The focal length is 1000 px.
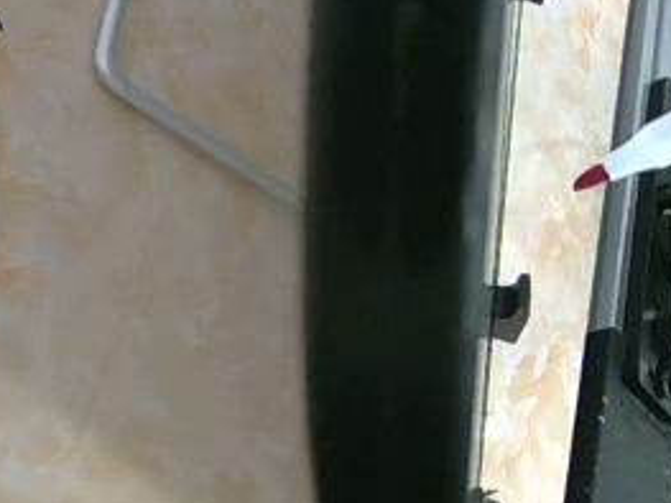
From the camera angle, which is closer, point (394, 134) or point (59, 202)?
point (394, 134)

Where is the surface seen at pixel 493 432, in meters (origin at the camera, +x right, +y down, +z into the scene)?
(0.059, 0.068, 0.367)

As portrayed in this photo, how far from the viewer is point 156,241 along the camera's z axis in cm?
26.7

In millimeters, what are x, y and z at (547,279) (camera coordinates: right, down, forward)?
(91, 12, 426)

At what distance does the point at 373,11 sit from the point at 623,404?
42.4cm

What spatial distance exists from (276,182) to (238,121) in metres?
0.02

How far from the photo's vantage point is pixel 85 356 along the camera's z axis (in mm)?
241

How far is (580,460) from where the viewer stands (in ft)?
1.36

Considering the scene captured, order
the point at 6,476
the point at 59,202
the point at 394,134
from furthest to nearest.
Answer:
the point at 59,202 > the point at 6,476 > the point at 394,134

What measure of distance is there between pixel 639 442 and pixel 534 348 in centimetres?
8.9

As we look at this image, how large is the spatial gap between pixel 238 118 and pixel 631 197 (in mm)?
256

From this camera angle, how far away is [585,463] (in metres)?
0.41

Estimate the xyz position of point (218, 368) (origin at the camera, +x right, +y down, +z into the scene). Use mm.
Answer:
(-31, 32, 271)

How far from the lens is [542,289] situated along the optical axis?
0.42m

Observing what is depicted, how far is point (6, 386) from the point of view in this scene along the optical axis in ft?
0.73

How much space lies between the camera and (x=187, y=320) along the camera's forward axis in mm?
268

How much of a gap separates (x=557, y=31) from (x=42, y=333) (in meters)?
0.33

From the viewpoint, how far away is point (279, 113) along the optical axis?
1.040ft

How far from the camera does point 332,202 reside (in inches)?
2.11

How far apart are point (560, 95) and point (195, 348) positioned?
270mm

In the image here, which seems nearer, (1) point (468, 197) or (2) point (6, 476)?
(1) point (468, 197)

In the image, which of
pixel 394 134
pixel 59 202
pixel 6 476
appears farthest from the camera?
pixel 59 202
